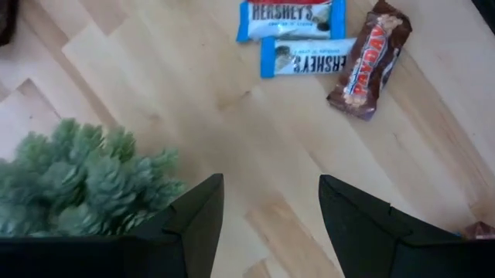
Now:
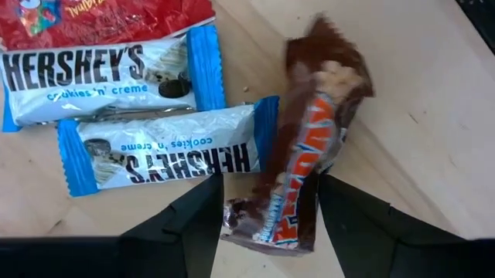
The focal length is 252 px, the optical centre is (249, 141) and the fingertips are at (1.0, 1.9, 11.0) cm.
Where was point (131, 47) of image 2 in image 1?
[307, 5]
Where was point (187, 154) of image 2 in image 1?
[326, 57]
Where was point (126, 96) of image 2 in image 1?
[302, 27]
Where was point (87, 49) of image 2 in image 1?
[287, 5]
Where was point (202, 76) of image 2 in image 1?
[335, 22]
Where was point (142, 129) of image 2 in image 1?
[306, 43]
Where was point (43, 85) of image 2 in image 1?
[268, 18]
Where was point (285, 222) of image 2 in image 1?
[360, 86]
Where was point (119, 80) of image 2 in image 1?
[301, 19]
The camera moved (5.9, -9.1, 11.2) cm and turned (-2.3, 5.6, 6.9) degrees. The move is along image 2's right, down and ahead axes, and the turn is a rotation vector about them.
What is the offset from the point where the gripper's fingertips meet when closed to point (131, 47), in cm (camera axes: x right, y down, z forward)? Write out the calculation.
Match in image 1: (307, 5)
Lens distortion: small
Corrected for the turn = (307, 5) rotated by (2.3, -5.6, -6.9) degrees = (265, -11)
Disparity in x = 265 - 131 = 134 px
Pixels from centre = 265 - 249 = 16 px
Depth = (focal length * move right - pixels from centre * move ahead) / disparity = (252 * 5.9 - 16 * 11.2) / 134 = (1486.8 - 179.2) / 134 = 1307.6 / 134 = 9.8 cm
Right of the camera = (x - centre x) * depth / focal length = (131 - 249) * 9.8 / 252 = -4.6 cm
Down from the camera = (y - centre y) * depth / focal length = (47 - 141) * 9.8 / 252 = -3.7 cm
Offset = (right, down, depth) - fingertips = (-4.6, -3.7, 9.8) - (1.0, 1.9, 11.0) = (-5.6, -5.6, -1.2) cm
Would the fingertips close on that exact spot? no
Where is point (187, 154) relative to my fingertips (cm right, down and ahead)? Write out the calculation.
Match in image 1: (326, 57)
Lens distortion: small
Corrected for the turn = (326, 57) rotated by (2.3, -5.6, -6.9) degrees = (290, 41)
Disparity in y = 41 - 154 = -113 px
Pixels from centre = 41 - 141 = -100 px
Depth = (focal length * move down - pixels from centre * move ahead) / disparity = (252 * (-9.1) - (-100) * 11.2) / (-113) = (-2293.2 - (-1120)) / (-113) = -1173.2 / (-113) = 10.4 cm
Right of the camera = (x - centre x) * depth / focal length = (187 - 249) * 10.4 / 252 = -2.6 cm
Down from the camera = (y - centre y) * depth / focal length = (154 - 141) * 10.4 / 252 = 0.5 cm
Offset = (right, down, depth) - fingertips = (-2.6, 0.5, 10.4) - (1.0, 1.9, 11.0) = (-3.6, -1.4, -0.6) cm
Would the fingertips close on that exact spot? maybe
